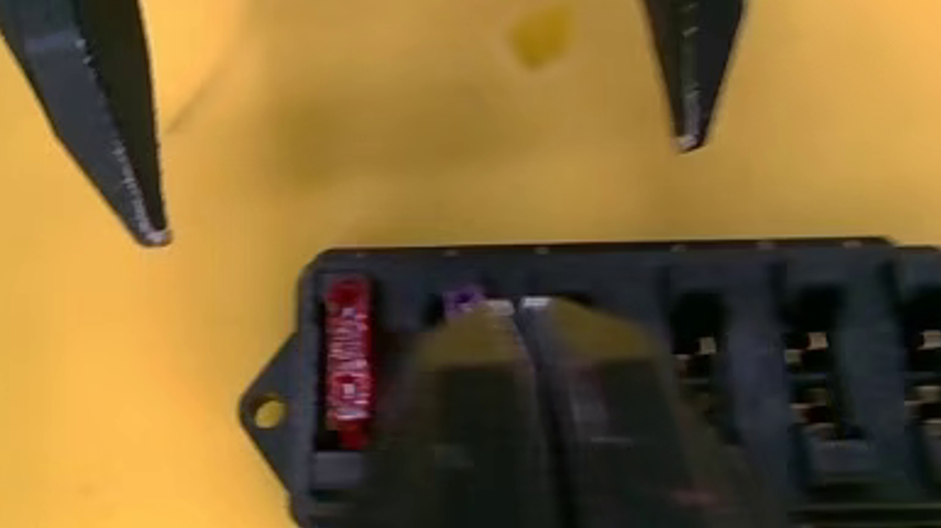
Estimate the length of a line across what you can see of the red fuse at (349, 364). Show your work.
True span ≈ 2.3 cm
Edge pixels: (349, 277), (349, 448)
Span in pixels = 448 − 277 = 171 px
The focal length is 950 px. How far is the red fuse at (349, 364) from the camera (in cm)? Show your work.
Distance from the camera = focal length × true span ÷ span in pixels = 950 × 2.3 ÷ 171 = 12.8 cm
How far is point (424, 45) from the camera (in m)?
0.17
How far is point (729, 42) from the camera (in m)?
0.12
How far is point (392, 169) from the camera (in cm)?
16.1
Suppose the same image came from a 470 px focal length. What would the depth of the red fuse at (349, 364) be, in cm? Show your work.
Distance from the camera = focal length × true span ÷ span in pixels = 470 × 2.3 ÷ 171 = 6.3 cm
